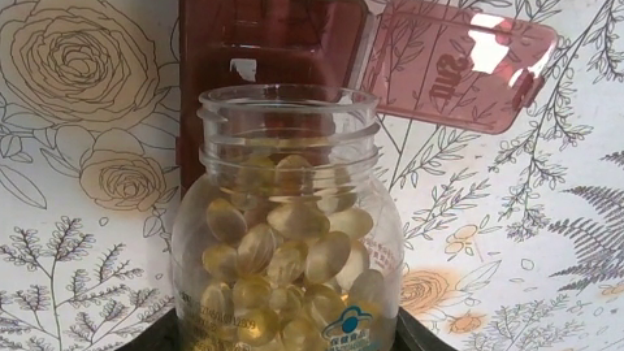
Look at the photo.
How far do the arm's fingertips sit from the softgel bottle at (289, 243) in cm?

5.4cm

